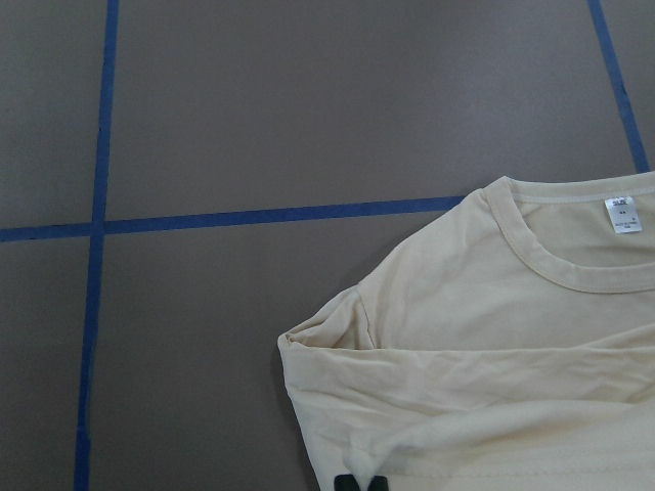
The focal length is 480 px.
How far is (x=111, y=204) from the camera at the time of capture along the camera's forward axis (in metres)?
0.352

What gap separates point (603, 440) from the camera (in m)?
0.280

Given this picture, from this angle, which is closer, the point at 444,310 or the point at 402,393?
the point at 402,393

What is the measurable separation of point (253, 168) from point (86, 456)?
22.5 cm

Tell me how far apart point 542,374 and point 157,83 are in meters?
0.355

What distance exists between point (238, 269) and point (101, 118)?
6.61 inches

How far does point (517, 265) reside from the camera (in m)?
0.329

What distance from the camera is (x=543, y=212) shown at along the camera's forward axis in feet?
1.114

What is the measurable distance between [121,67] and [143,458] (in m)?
0.297

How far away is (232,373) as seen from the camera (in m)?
0.317

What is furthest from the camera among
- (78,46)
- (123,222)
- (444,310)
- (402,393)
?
(78,46)

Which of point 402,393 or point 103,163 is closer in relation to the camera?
point 402,393

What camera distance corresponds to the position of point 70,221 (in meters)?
0.350

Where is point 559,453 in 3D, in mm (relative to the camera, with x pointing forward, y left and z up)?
(279, -136, -121)

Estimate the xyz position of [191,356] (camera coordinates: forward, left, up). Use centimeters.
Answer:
(32.1, 9.2, -7.3)

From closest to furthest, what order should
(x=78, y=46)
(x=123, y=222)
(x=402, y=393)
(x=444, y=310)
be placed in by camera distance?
(x=402, y=393), (x=444, y=310), (x=123, y=222), (x=78, y=46)

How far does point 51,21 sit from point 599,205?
45.9 cm

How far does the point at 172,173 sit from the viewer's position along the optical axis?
0.357m

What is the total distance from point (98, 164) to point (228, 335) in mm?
167

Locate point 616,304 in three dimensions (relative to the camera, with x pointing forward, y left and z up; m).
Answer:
(0.315, -0.192, -0.037)

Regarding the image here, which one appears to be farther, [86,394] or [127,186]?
[127,186]

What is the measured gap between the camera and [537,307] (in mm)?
318

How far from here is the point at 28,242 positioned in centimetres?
34.7
